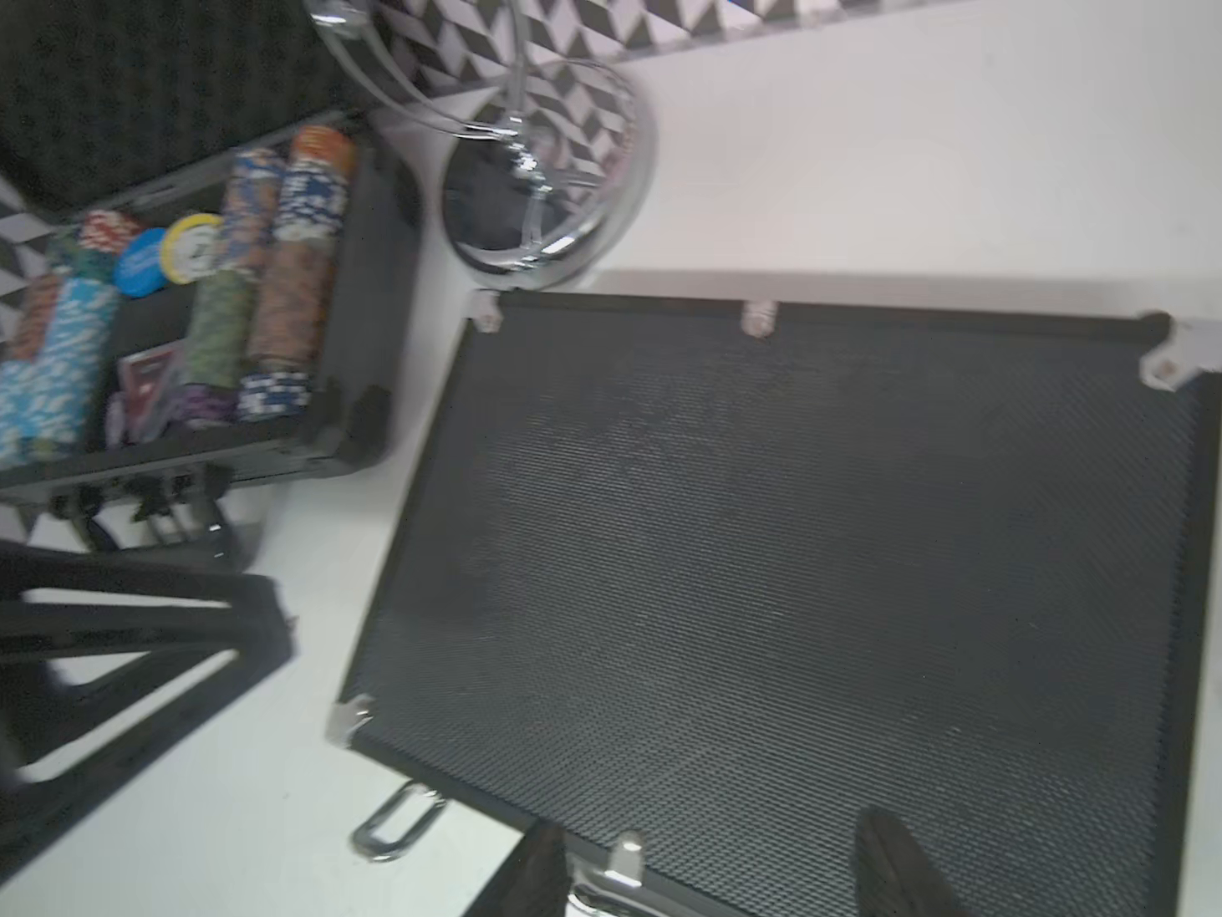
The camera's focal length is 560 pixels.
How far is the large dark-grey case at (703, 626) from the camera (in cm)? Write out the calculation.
Physical size ≈ 30.7 cm
Opposite edges: (373, 600), (1199, 665)
Size in the image = √((1199 − 373)² + (665 − 600)²) = 829 px
Distance from the camera = focal length × physical size ÷ size in the image = 560 × 30.7 ÷ 829 = 20.7 cm
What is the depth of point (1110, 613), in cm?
17.1
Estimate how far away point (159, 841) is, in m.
0.34
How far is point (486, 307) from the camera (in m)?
0.29
